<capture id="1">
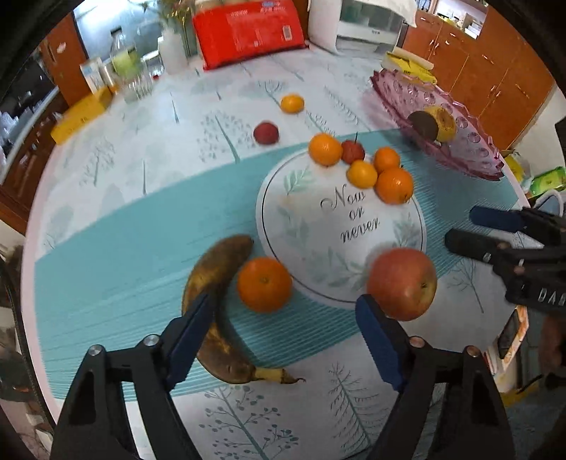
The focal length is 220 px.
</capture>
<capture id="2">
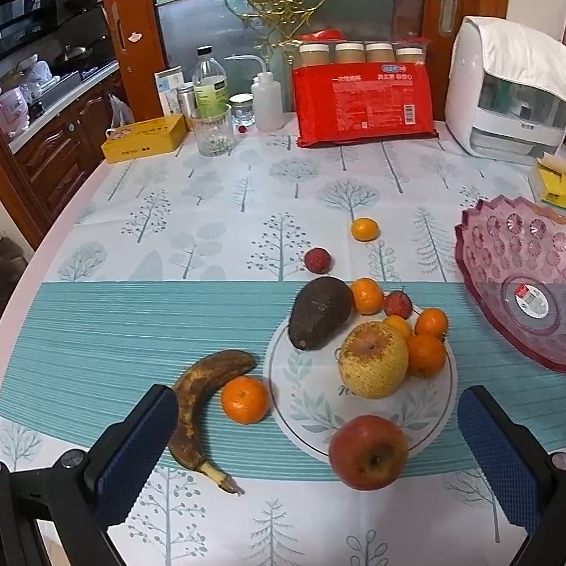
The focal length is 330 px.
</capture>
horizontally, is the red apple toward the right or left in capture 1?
right
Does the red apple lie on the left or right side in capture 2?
right
